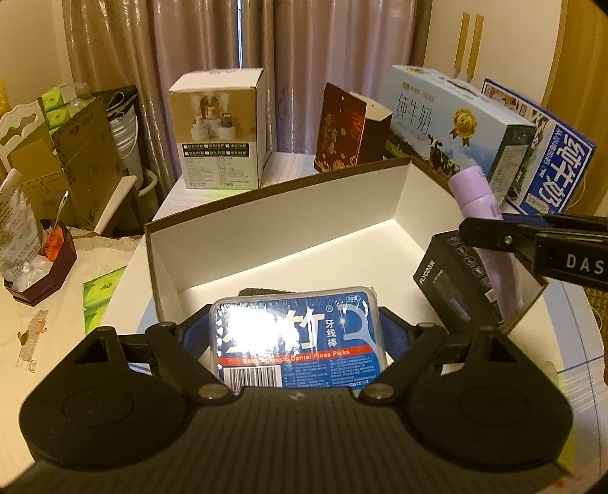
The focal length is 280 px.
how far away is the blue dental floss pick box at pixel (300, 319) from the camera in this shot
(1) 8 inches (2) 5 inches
2
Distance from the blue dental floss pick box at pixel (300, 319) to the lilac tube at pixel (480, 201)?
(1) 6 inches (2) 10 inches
1
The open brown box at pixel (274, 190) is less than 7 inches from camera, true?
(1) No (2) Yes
1
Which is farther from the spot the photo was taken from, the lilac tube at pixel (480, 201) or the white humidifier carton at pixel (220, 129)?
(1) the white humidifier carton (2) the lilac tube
1
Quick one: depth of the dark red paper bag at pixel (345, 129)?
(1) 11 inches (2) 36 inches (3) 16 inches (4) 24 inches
3
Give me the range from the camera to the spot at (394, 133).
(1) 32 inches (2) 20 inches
2
